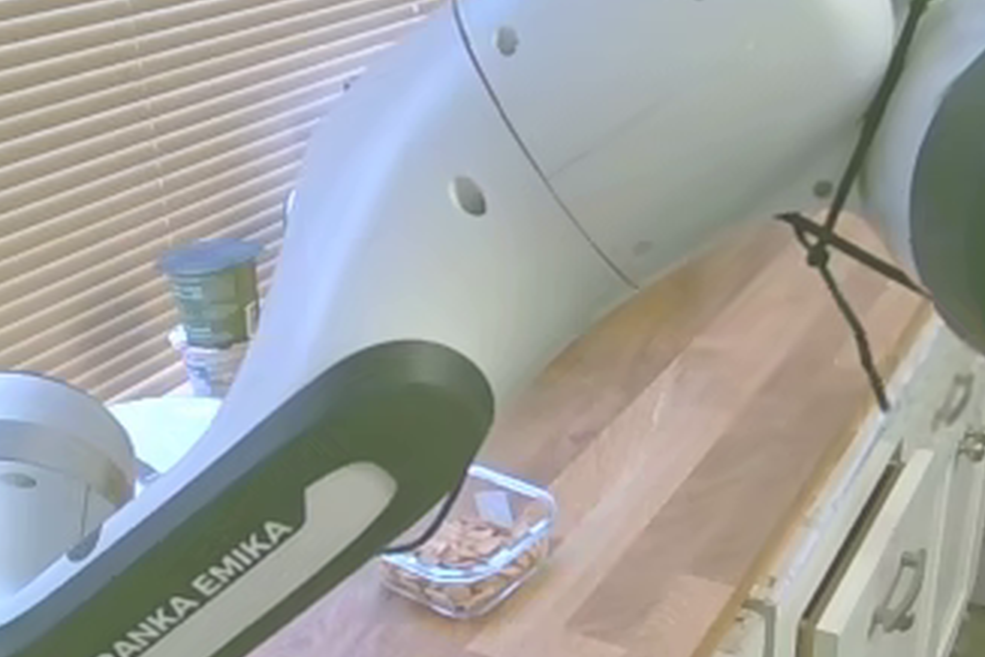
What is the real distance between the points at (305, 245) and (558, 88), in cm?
8.6
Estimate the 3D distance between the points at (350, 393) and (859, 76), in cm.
16.4
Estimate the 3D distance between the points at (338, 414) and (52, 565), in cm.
14.1
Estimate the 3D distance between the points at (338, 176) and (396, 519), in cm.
10.2
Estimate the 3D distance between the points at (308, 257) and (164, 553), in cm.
9.3
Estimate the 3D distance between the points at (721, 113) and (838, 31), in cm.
3.7
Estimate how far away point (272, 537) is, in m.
0.338
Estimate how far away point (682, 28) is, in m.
0.313
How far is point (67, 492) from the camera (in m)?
0.424
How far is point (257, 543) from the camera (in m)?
0.338
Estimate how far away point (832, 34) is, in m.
0.315
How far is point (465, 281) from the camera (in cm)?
33.5
